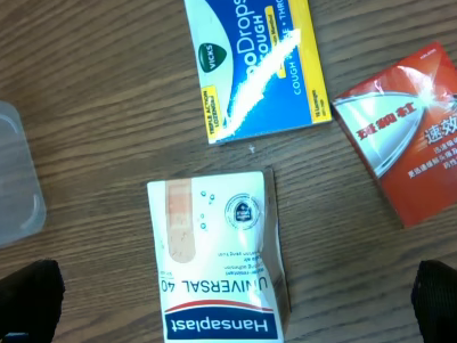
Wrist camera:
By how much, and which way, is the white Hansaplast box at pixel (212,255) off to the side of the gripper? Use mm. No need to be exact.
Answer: Left: 13 millimetres.
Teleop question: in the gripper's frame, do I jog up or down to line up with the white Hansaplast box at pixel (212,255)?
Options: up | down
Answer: down
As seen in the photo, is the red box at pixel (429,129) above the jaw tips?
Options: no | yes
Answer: yes
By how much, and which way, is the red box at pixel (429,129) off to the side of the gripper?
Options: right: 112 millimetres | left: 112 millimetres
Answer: right: 112 millimetres
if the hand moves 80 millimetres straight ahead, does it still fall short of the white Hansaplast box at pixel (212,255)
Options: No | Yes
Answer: Yes
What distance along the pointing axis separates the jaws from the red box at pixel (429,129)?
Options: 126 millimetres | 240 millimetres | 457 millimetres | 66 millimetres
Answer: 126 millimetres
